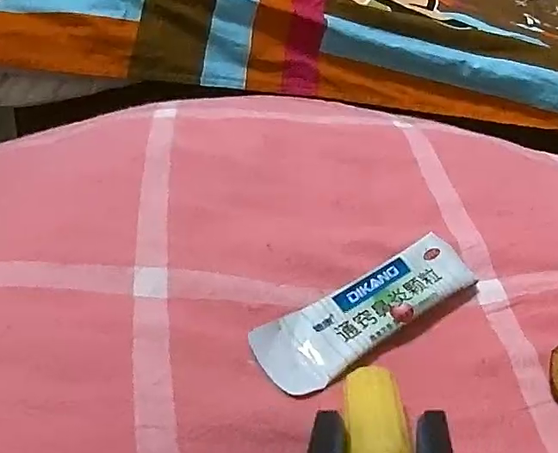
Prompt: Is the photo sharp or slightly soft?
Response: Slightly soft

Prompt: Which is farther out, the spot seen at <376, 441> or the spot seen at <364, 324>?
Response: The spot seen at <364, 324>.

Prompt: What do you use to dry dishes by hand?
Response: A tea towel

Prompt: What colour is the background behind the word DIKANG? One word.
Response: Blue

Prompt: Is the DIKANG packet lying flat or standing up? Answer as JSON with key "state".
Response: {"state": "lying flat"}

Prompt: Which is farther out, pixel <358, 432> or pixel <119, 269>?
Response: Pixel <119, 269>.

